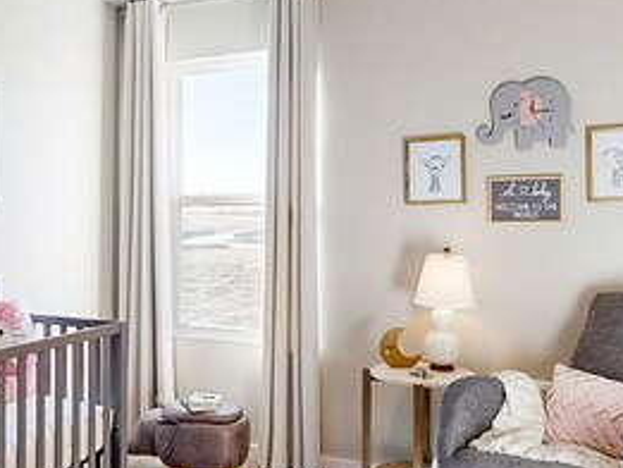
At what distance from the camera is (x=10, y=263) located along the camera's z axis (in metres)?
3.26

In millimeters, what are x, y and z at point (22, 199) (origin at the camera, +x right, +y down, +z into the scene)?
(-1417, -170, 3334)

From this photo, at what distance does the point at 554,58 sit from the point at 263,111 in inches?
55.3

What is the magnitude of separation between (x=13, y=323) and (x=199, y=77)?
1777mm

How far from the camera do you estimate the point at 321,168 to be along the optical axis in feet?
11.9

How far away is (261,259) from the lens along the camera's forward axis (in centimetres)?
380

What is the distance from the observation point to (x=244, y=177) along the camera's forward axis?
3822 mm

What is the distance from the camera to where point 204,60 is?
3827 mm

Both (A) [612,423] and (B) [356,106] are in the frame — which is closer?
(A) [612,423]

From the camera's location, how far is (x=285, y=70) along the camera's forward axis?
3511 millimetres

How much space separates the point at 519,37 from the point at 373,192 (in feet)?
3.10

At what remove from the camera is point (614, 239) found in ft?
10.5

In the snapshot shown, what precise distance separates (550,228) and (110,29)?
2522 mm

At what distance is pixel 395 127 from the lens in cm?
350

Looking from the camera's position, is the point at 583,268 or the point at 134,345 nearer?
the point at 583,268

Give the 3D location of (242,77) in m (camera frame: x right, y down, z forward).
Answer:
(-0.38, -0.85, 3.82)

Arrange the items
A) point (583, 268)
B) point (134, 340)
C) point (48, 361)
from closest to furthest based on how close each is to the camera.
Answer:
1. point (48, 361)
2. point (583, 268)
3. point (134, 340)

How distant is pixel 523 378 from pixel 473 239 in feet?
2.36

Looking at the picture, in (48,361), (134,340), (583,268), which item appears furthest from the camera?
(134,340)

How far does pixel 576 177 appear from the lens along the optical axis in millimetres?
3234

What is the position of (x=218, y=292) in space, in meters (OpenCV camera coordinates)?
(-0.52, 0.32, 3.91)

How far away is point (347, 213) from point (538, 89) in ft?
3.35

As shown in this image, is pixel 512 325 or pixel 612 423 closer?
pixel 612 423
